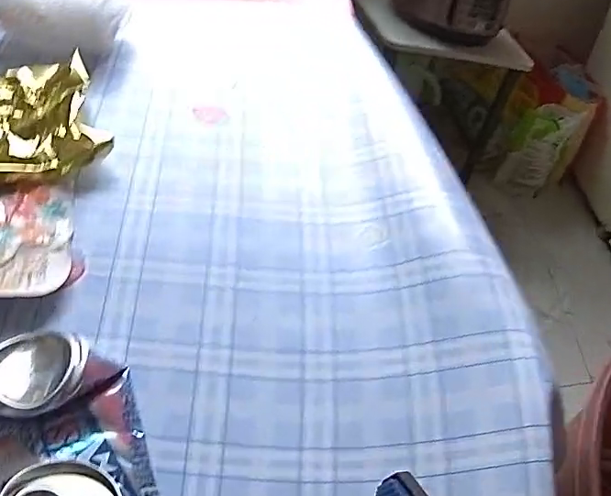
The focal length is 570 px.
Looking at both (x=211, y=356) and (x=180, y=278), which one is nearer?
(x=211, y=356)

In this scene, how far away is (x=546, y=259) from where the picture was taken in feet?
4.665

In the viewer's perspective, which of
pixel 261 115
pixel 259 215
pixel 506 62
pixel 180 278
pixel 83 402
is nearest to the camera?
pixel 83 402

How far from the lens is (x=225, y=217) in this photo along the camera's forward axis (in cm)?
32.6

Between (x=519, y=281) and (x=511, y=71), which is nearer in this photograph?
(x=511, y=71)

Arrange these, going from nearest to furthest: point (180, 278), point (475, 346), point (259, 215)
1. point (475, 346)
2. point (180, 278)
3. point (259, 215)

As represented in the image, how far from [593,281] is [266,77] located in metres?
1.310

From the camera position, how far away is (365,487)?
232 millimetres

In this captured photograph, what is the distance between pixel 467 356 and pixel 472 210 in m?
0.102

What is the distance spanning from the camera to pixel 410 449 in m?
0.239

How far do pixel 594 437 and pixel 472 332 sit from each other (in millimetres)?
132

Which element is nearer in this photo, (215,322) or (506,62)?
(215,322)

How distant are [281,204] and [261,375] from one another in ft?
0.372

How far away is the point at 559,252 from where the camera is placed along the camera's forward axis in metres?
1.450

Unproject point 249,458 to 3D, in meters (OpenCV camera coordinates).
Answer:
(-0.022, 0.093, 0.238)

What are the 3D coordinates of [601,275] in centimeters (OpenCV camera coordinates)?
(84.8, 4.7, 143.7)

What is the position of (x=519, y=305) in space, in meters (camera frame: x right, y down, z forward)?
(0.114, 0.026, 0.280)

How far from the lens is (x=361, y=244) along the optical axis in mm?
321

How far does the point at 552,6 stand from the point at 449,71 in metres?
0.435

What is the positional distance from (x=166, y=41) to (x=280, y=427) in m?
0.335

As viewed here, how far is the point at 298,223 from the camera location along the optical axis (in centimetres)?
33.1

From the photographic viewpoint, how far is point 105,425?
0.226 metres

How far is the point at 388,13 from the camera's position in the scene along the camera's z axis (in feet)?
3.910
